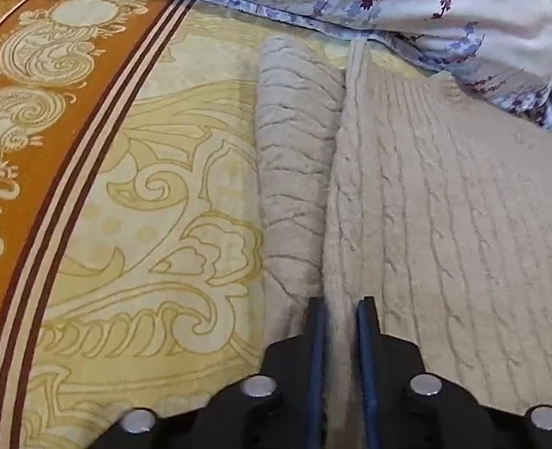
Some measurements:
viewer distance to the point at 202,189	159 mm
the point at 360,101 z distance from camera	186 mm
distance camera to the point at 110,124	162 mm
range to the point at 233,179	167 mm
